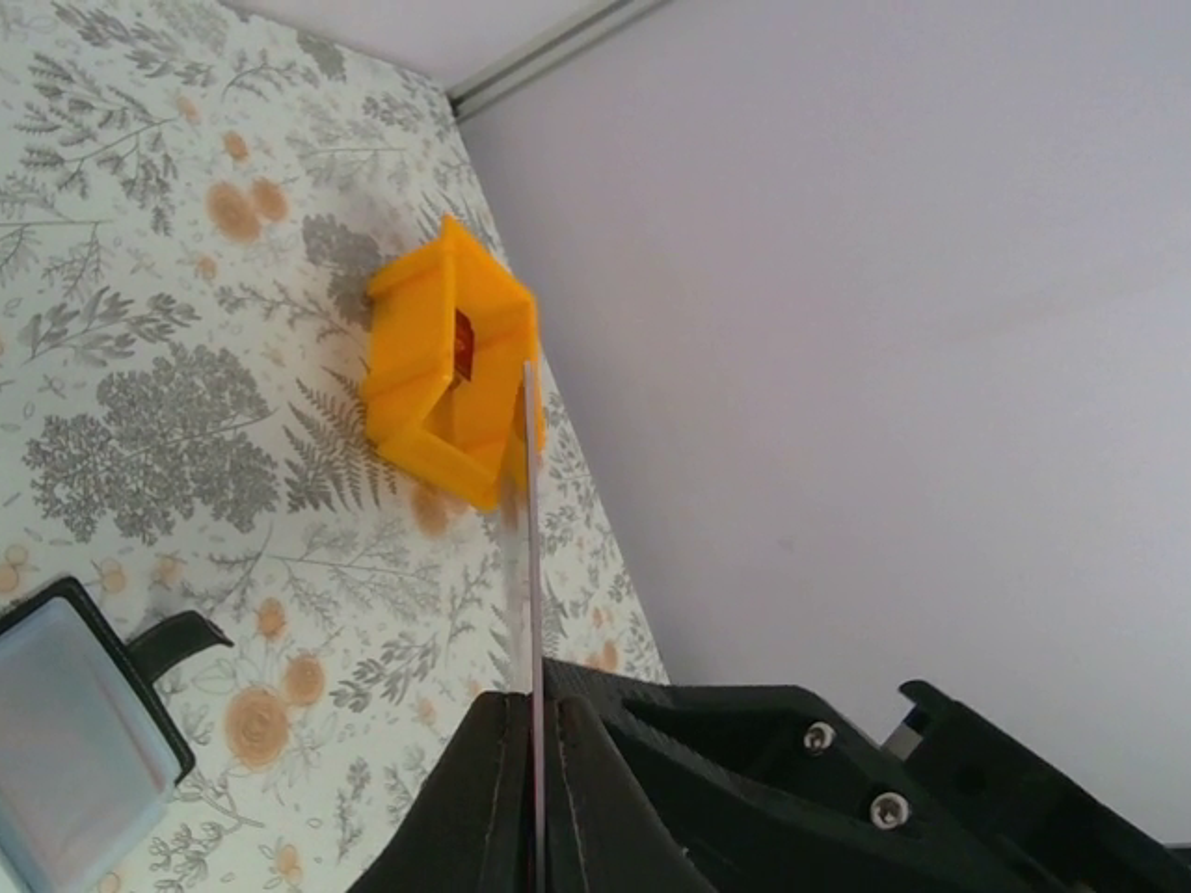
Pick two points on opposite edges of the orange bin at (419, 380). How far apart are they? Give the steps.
Actual size ≈ 19.3 cm
Opposite edges: (442, 491), (461, 223)
Size in the image = √((461 - 442)² + (491 - 223)²) = 269 px
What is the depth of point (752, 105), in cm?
77.7
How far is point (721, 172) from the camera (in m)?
0.80
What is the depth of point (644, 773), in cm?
11.4
